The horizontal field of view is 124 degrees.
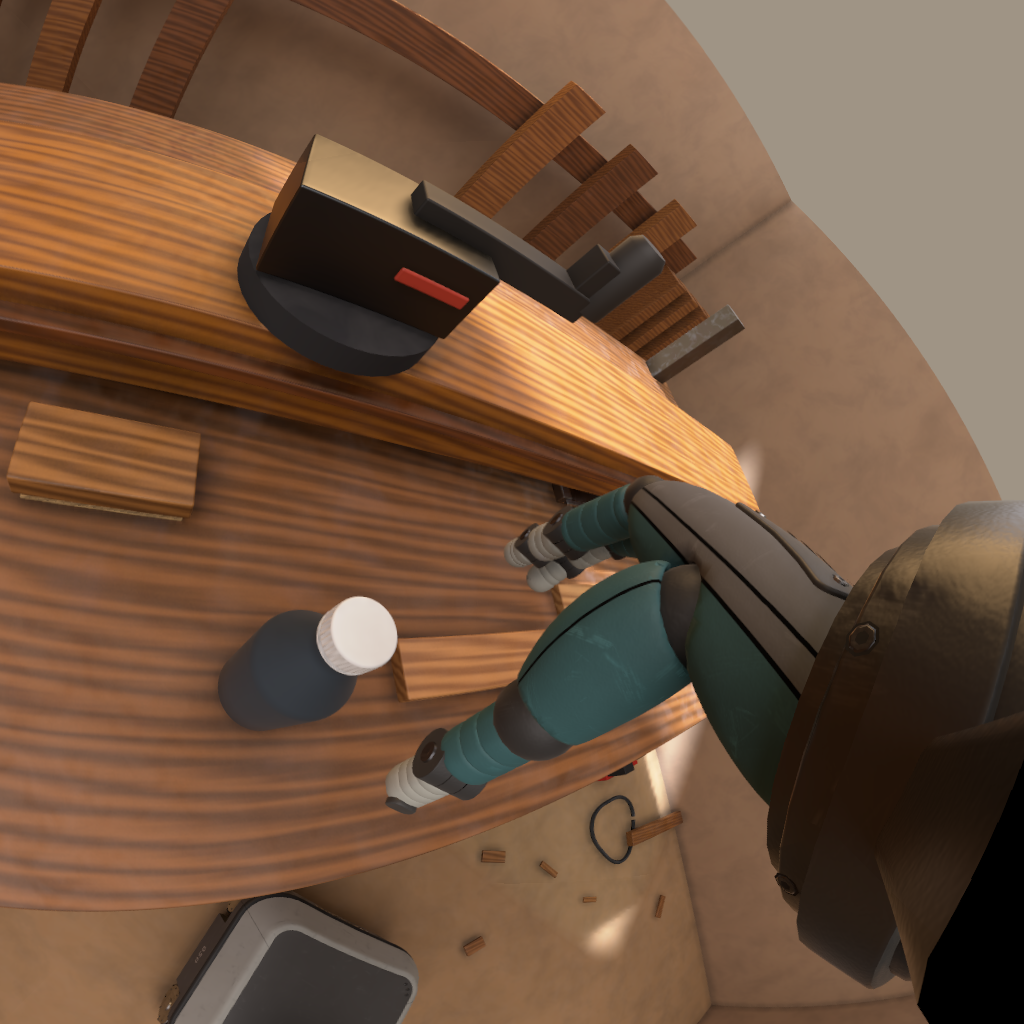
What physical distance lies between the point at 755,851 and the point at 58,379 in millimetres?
2361

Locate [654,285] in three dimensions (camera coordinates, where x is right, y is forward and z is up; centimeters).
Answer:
(57.9, 171.2, 92.0)

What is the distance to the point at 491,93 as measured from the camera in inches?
37.13

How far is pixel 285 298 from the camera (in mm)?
265

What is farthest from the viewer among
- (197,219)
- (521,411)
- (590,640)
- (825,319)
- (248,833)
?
(825,319)

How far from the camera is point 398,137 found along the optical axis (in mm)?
1191

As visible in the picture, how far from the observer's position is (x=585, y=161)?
1203 mm

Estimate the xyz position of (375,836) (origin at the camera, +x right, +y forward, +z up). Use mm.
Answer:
(-98, 276, -234)

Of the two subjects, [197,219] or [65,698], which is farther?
[197,219]

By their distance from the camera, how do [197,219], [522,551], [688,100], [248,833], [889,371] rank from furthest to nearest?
[889,371]
[688,100]
[197,219]
[248,833]
[522,551]

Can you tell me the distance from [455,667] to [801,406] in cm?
180.8

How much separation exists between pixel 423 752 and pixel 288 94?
1.703 m

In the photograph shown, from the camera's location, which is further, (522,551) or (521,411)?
(521,411)

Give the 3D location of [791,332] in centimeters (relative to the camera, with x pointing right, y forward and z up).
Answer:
(117.5, 165.0, 75.4)

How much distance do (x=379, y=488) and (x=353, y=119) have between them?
1.445m

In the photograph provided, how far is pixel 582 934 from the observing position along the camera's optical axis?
1150 millimetres

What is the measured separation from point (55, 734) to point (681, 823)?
222.9cm

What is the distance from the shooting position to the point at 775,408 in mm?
1693

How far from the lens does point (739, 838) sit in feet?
4.899

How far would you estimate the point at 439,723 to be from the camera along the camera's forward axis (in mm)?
361

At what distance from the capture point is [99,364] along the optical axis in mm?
238

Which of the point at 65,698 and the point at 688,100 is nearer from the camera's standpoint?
the point at 65,698

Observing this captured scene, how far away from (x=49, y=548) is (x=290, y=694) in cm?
21.3
